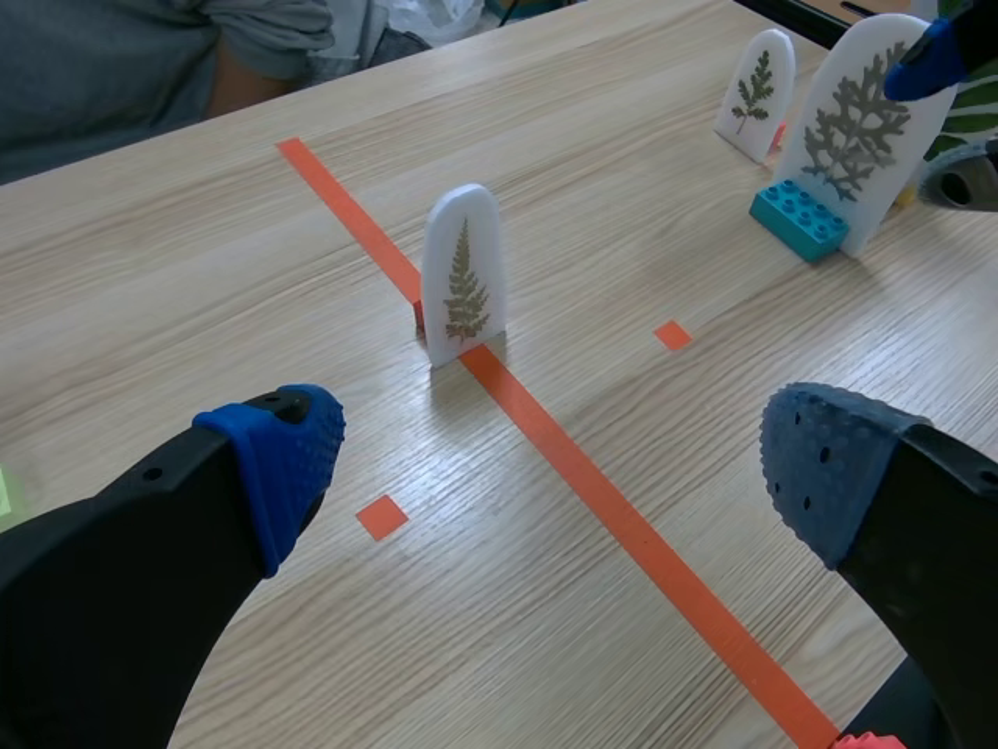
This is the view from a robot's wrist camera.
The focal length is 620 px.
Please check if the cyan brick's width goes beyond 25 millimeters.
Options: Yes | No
Yes
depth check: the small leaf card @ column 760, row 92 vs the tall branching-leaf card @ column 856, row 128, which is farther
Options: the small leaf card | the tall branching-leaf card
the small leaf card
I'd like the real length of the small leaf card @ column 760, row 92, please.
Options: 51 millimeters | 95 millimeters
95 millimeters
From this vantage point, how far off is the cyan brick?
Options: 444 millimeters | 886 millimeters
444 millimeters
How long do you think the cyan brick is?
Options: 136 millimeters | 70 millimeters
70 millimeters
